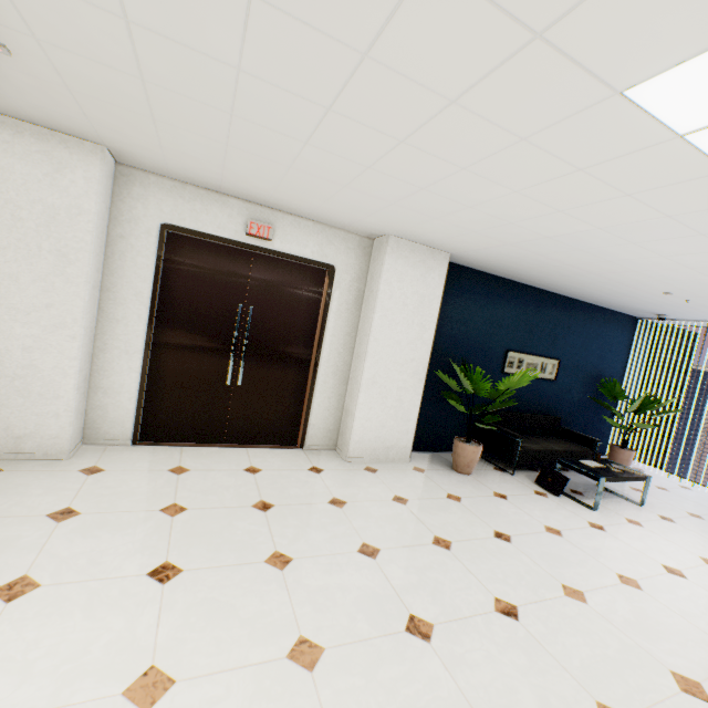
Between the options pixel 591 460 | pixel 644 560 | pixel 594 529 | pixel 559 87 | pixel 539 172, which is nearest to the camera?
pixel 559 87

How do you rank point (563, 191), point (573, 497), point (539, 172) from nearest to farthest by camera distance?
point (539, 172) → point (563, 191) → point (573, 497)

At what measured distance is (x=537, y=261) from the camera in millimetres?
4480

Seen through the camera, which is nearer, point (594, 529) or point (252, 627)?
point (252, 627)

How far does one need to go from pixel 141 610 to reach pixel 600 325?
8.05 meters

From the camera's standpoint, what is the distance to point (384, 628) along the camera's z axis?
2.19 meters

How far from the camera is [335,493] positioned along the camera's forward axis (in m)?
3.78

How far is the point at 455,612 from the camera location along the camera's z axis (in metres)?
2.43

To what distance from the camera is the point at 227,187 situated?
149 inches

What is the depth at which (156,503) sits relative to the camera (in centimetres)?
304

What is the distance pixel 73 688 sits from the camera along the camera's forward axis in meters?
1.57

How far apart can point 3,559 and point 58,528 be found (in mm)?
351

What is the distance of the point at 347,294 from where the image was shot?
15.8 feet

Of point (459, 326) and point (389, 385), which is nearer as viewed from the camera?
point (389, 385)

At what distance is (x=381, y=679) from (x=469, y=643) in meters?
0.67

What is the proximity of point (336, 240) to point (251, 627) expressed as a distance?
4.04 m

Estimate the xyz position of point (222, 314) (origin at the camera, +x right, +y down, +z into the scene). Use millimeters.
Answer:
(-1597, -478, 4312)

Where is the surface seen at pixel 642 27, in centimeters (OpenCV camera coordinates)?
(100, -114, 123)

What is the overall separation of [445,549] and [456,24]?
3.51 metres

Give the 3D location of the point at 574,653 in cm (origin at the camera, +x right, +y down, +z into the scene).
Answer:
(141, 191, 226)

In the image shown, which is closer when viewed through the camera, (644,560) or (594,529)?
(644,560)

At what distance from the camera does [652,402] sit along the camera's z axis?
6430mm

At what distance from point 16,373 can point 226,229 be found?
2.45m
